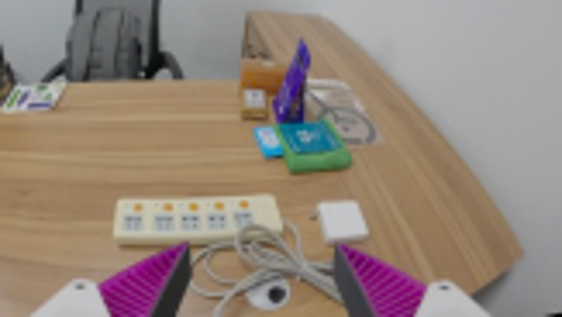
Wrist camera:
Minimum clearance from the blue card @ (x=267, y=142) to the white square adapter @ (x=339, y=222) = 150 mm
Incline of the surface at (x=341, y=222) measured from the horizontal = 4 degrees
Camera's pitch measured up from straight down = 48 degrees
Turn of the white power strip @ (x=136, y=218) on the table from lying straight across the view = 13 degrees
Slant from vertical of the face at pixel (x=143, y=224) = 88 degrees
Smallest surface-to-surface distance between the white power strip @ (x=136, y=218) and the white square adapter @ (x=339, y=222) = 76 mm
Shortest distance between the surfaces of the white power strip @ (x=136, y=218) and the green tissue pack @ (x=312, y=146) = 118 mm
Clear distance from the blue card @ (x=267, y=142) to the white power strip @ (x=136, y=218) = 140 mm
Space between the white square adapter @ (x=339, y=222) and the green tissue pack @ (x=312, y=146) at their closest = 99 mm
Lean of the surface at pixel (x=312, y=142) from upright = 87 degrees
